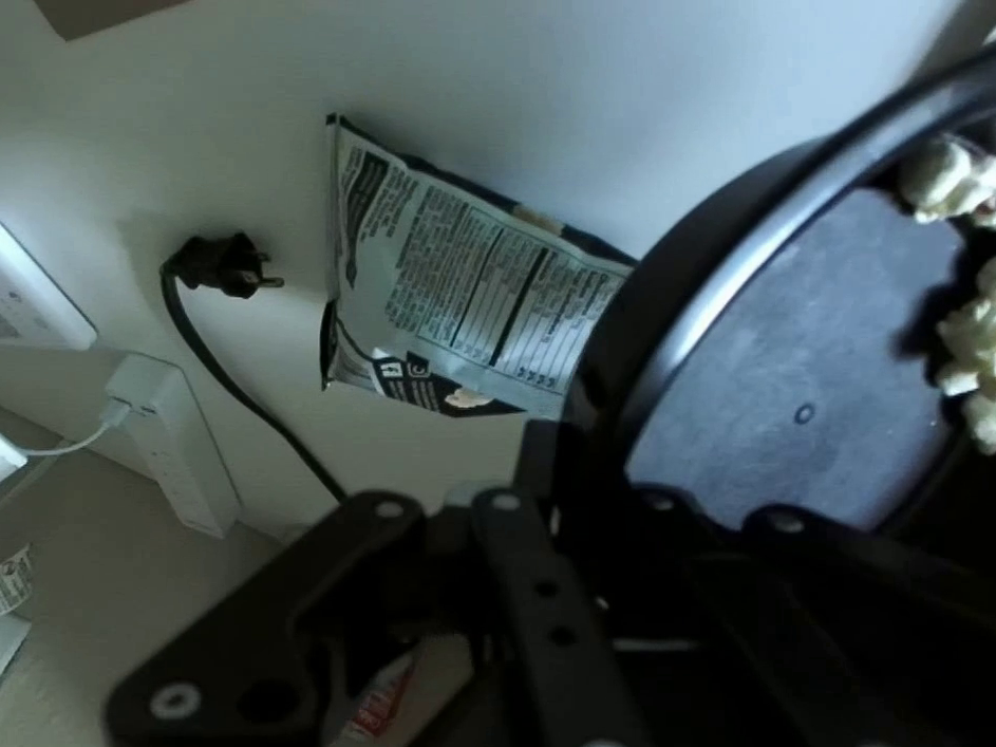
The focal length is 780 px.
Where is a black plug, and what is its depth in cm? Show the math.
Position in the image: (222, 262)
Edge pixels: (223, 239), (228, 295)
Apparent size = sqrt((228 - 223)^2 + (295 - 239)^2) = 56 px
True size: about 2.7 cm
Depth = focal length * true size / apparent size = 780 * 2.7 / 56 = 37.6 cm
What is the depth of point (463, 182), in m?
0.292
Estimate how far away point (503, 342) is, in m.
0.288
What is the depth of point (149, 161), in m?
0.364
